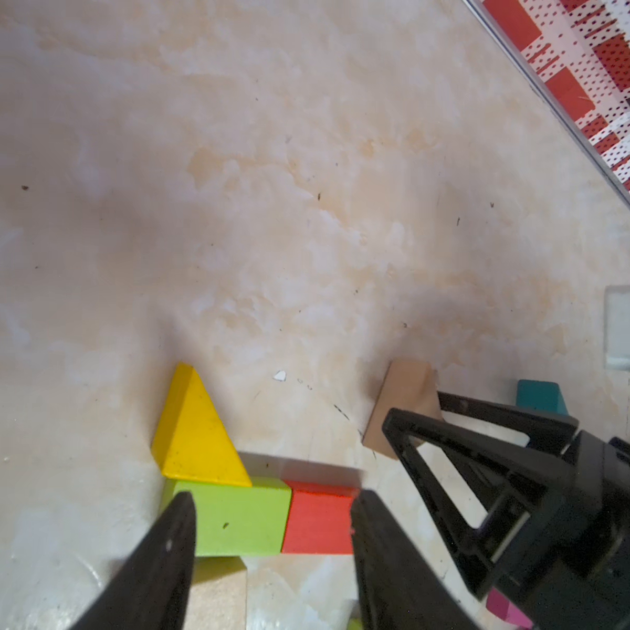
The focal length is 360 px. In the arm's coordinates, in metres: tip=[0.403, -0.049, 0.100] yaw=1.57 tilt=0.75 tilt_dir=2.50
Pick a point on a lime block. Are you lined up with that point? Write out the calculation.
Lime block: pixel (237, 517)
Going straight down, the gripper lands at: (206, 457)
Error right in the picture ≈ 0.021 m
Error up in the picture ≈ -0.031 m
Picture right, in the arm's axes = (cos(yaw), sin(yaw)) = (cos(1.57), sin(1.57)) = (0.001, 1.000)
Picture up, in the arm's axes = (-sin(yaw), cos(yaw)) = (-1.000, 0.001)
Move = error right × picture right + error up × picture up = 0.021 × (0.001, 1.000) + (-0.031) × (-1.000, 0.001) = (0.031, 0.021) m
Goal = tip + move = (0.403, -0.049) + (0.031, 0.021) = (0.434, -0.028) m
Length of the move = √(0.031² + 0.021²) = 0.037 m
Lined up (within 0.02 m)? 0.037 ≥ 0.02, so no
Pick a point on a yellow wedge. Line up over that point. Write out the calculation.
Yellow wedge: pixel (199, 432)
Going straight down, the gripper lands at: (206, 457)
Error right in the picture ≈ -0.003 m
Error up in the picture ≈ 0.010 m
Picture right, in the arm's axes = (cos(yaw), sin(yaw)) = (cos(1.57), sin(1.57)) = (0.001, 1.000)
Picture up, in the arm's axes = (-sin(yaw), cos(yaw)) = (-1.000, 0.001)
Move = error right × picture right + error up × picture up = -0.003 × (0.001, 1.000) + 0.010 × (-1.000, 0.001) = (-0.010, -0.003) m
Goal = tip + move = (0.403, -0.049) + (-0.010, -0.003) = (0.393, -0.052) m
Length of the move = √((-0.010)² + (-0.003)²) = 0.010 m
Already lined up (within 0.02 m)? 0.010 < 0.02, so yes
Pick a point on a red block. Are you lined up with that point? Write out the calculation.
Red block: pixel (317, 522)
Going straight down, the gripper lands at: (206, 457)
Error right in the picture ≈ 0.066 m
Error up in the picture ≈ -0.042 m
Picture right, in the arm's axes = (cos(yaw), sin(yaw)) = (cos(1.57), sin(1.57)) = (0.001, 1.000)
Picture up, in the arm's axes = (-sin(yaw), cos(yaw)) = (-1.000, 0.001)
Move = error right × picture right + error up × picture up = 0.066 × (0.001, 1.000) + (-0.042) × (-1.000, 0.001) = (0.042, 0.066) m
Goal = tip + move = (0.403, -0.049) + (0.042, 0.066) = (0.445, 0.017) m
Length of the move = √(0.042² + 0.066²) = 0.078 m
Lined up (within 0.02 m)? 0.078 ≥ 0.02, so no
